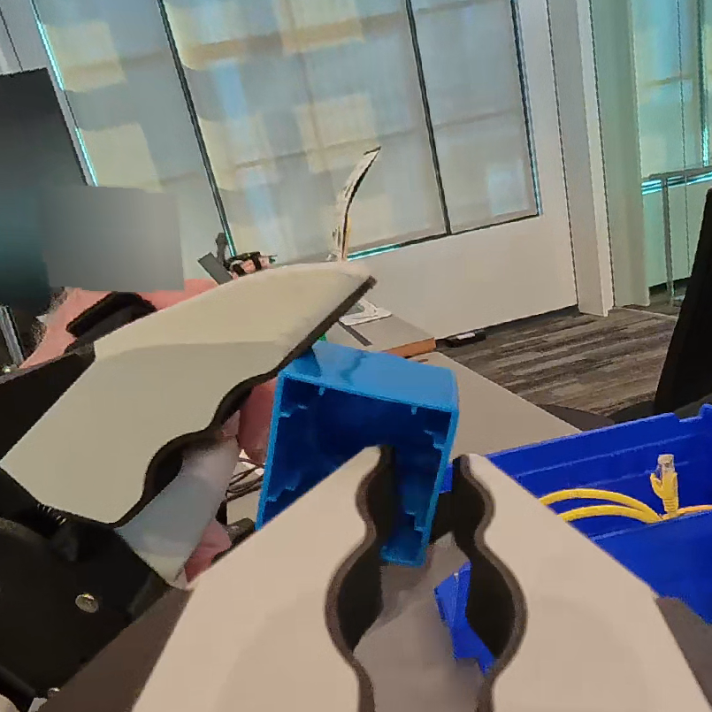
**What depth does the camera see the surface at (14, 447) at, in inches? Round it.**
6 in

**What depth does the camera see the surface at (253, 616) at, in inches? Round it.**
3 in

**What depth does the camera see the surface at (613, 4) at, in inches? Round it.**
199 in

